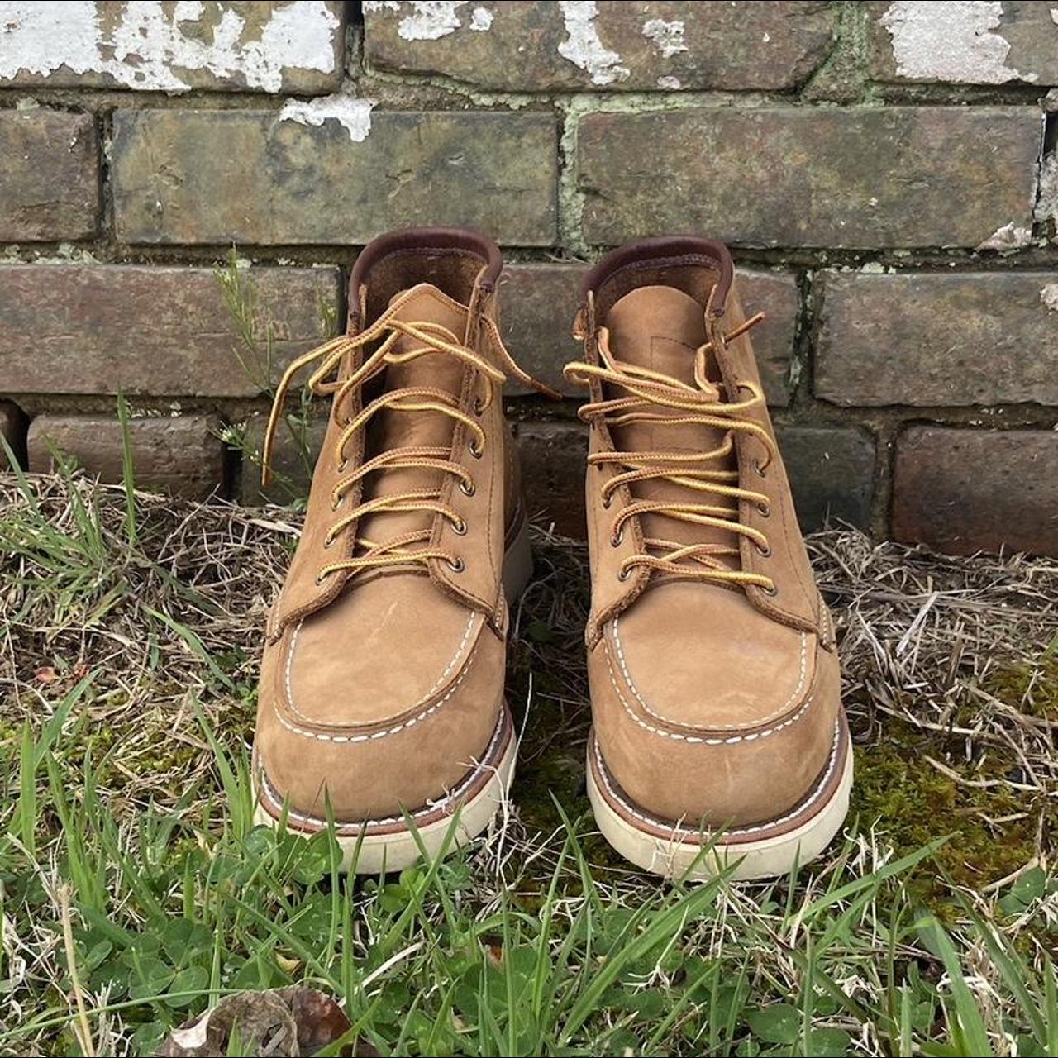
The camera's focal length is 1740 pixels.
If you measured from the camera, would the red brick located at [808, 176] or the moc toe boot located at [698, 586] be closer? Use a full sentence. Of the moc toe boot located at [698, 586] and the red brick located at [808, 176], the one nearer the lens is the moc toe boot.
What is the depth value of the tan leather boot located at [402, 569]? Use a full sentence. The depth of the tan leather boot located at [402, 569] is 69.9 centimetres.
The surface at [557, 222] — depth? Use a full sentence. In this image, the depth of the surface at [557, 222] is roughly 83.5 centimetres.
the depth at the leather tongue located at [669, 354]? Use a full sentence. Relative to the camera, the leather tongue located at [669, 354] sits at a depth of 74.4 centimetres.
